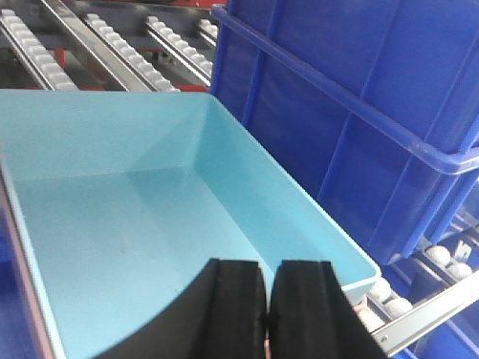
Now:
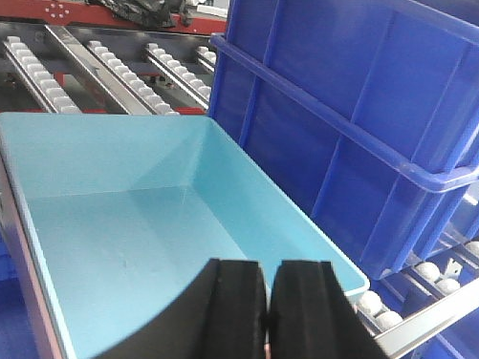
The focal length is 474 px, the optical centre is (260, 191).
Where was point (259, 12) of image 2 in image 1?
out of view
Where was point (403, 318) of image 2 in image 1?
[413, 305]
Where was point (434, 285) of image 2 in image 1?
[445, 270]
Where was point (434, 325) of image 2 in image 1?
[444, 312]
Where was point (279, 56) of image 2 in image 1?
[284, 29]
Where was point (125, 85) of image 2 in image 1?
[124, 61]
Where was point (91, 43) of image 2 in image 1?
[88, 16]
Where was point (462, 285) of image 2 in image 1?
[474, 270]
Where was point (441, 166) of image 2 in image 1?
[456, 146]
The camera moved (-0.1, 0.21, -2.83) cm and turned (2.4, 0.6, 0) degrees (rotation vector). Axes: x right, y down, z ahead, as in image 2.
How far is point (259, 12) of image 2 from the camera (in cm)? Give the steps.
Same point in image 1: out of view, so can't triangulate
Depth by eye ≈ 67.7 cm
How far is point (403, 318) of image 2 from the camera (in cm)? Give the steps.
Same point in image 1: (413, 305)
Lens distortion: small
Without the rotation = (413, 305) rotated by (-2.4, -0.6, 0) degrees = (409, 326)
Disparity in y = 326 - 318 = 8 px, too small to triangulate
Depth by eye ≈ 64.3 cm
